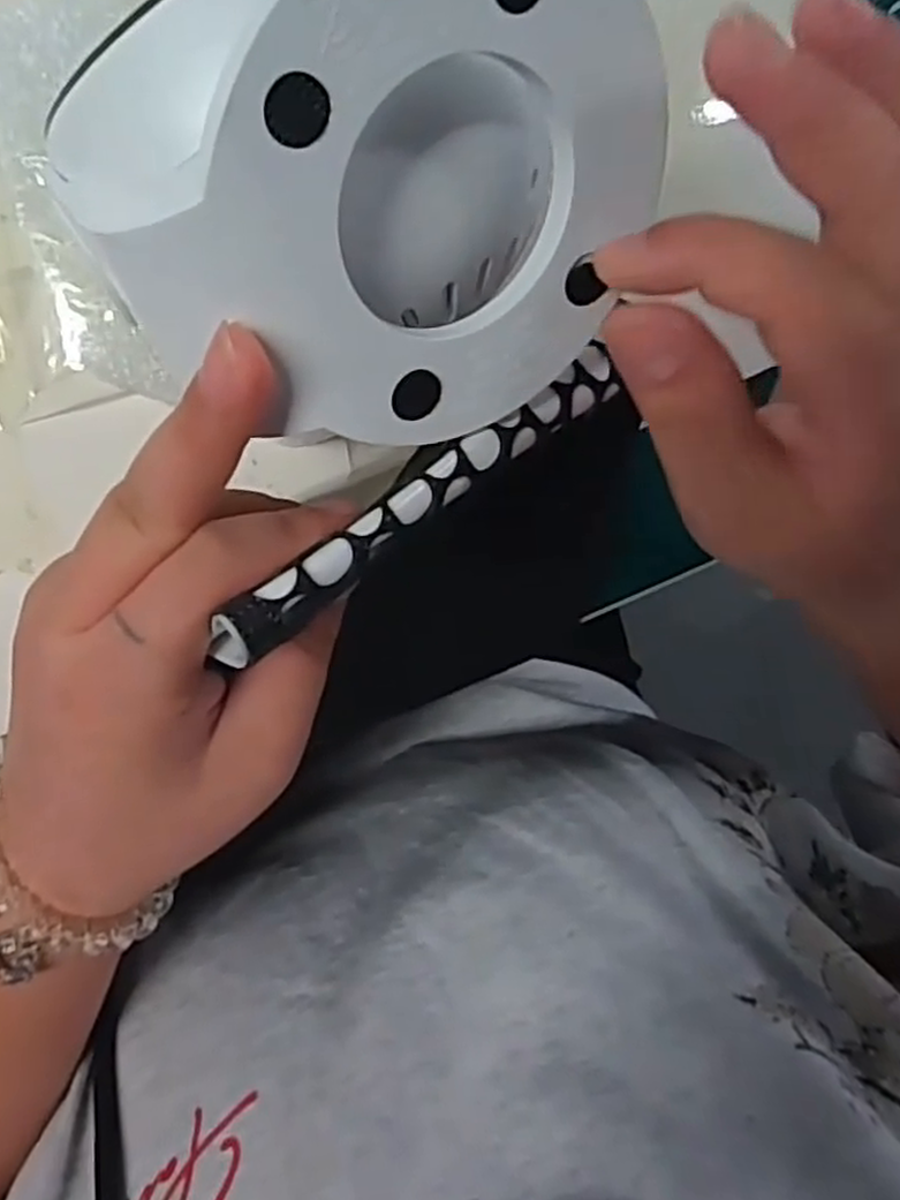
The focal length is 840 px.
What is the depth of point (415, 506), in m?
0.172
